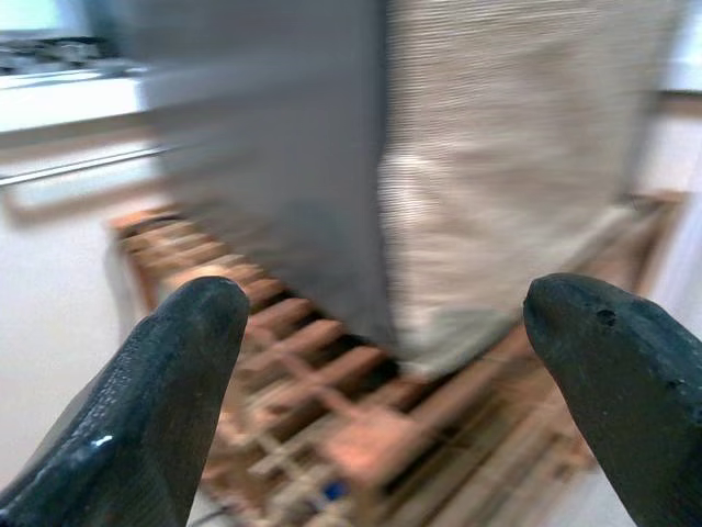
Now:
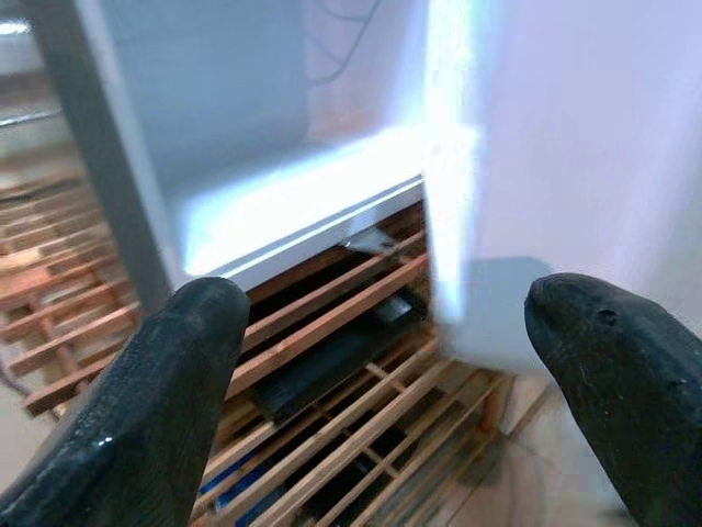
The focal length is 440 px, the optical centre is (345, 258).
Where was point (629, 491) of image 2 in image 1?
on the gripper
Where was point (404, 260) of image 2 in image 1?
hidden
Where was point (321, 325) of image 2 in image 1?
hidden
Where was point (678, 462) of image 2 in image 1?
on the gripper
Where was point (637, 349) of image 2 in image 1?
on the gripper
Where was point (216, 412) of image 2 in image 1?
on the gripper
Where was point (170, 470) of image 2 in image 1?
on the gripper
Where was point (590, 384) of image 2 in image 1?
on the gripper
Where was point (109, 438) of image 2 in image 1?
on the gripper
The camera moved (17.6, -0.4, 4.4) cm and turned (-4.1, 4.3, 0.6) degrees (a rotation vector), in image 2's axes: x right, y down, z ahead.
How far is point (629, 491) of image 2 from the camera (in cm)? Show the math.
In image 1: it moves with the camera, so can't triangulate
Depth ≈ 7.2 cm
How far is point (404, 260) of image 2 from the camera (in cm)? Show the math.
In image 1: hidden, so can't triangulate
Depth ≈ 41.8 cm
